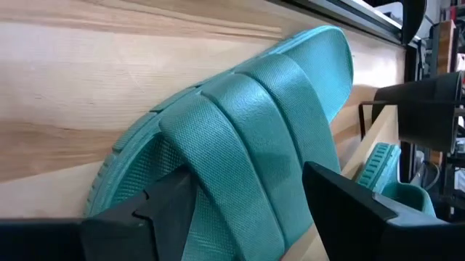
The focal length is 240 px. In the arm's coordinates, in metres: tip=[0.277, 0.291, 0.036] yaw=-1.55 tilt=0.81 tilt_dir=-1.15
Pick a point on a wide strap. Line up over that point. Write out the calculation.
Wide strap: at (247, 145)
Where the gripper would land: (249, 171)
Error right in the picture ≈ -0.002 m
Error up in the picture ≈ 0.013 m
Picture right, in the arm's axes = (cos(yaw), sin(yaw)) = (cos(-1.55), sin(-1.55)) = (0.021, -1.000)
Picture up, in the arm's axes = (-sin(yaw), cos(yaw)) = (1.000, 0.021)
Move = error right × picture right + error up × picture up = -0.002 × (0.021, -1.000) + 0.013 × (1.000, 0.021) = (0.013, 0.002) m
New position = tip + move = (0.277, 0.291) + (0.013, 0.002) = (0.290, 0.293) m
Distance to move = √(0.013² + 0.002²) = 0.013 m
Lined up before the move (within 0.02 m)? 0.013 < 0.02, so yes
